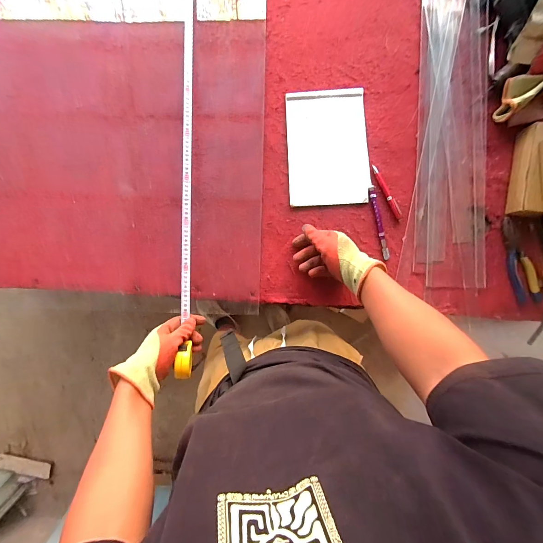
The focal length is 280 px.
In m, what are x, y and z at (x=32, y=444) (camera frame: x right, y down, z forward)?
(-1.269, 0.921, 1.428)

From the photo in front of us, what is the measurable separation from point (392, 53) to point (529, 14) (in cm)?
24.8

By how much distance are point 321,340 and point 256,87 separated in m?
0.613

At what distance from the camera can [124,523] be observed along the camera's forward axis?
33.5 centimetres

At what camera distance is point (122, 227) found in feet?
2.142

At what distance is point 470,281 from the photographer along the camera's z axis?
25.32 inches

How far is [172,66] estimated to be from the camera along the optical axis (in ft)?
2.163

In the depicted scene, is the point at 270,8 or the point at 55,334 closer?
the point at 270,8

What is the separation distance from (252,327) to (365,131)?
1008 mm

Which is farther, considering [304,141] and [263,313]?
[263,313]

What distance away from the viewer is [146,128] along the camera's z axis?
2.143 feet

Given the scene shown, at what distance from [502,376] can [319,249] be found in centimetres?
33.9

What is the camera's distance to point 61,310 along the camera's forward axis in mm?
1507

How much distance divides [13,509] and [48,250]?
164.0 cm

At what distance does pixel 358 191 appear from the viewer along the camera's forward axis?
65.1 centimetres

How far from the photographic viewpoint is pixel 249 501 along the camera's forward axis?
222 mm

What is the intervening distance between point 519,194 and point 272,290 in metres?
0.577

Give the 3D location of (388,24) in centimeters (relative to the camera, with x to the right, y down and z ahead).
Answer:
(27.3, -57.8, 68.4)

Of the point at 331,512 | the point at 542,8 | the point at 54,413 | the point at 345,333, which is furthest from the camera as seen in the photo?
the point at 54,413

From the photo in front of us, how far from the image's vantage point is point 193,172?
647 millimetres

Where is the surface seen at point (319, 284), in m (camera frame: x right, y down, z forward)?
(0.105, 0.031, 0.622)

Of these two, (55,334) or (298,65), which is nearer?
(298,65)

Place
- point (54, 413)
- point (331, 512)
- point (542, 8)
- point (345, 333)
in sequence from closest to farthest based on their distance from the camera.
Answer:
point (331, 512) → point (542, 8) → point (345, 333) → point (54, 413)
